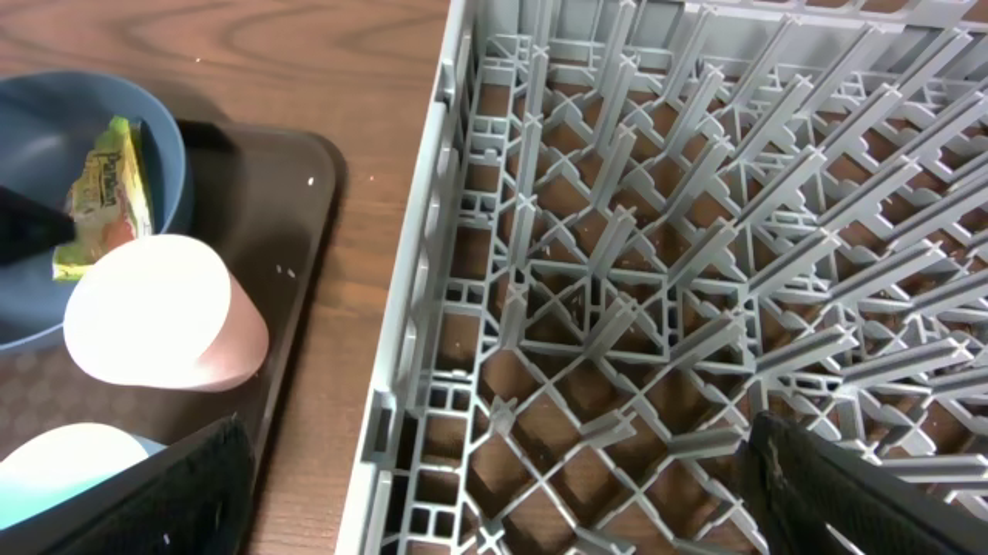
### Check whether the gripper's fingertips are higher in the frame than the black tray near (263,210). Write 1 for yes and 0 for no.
0.

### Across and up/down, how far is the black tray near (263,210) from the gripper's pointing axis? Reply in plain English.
To line the gripper up with the black tray near (263,210) in its own frame, it should move 16.4 cm left and 3.5 cm down.

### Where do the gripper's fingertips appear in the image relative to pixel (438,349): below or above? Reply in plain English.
In the image, the gripper's fingertips are below pixel (438,349).

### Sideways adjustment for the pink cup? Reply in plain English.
The sideways correction needed to align the end effector with the pink cup is 15.4 cm left.

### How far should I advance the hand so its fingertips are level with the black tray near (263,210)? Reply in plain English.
The black tray lies ahead of the gripper tips, along the gripper axis, by 27.2 cm.

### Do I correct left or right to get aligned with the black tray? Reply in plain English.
The side of the gripper that the black tray is on is the left.

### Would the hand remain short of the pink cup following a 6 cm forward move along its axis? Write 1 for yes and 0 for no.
1

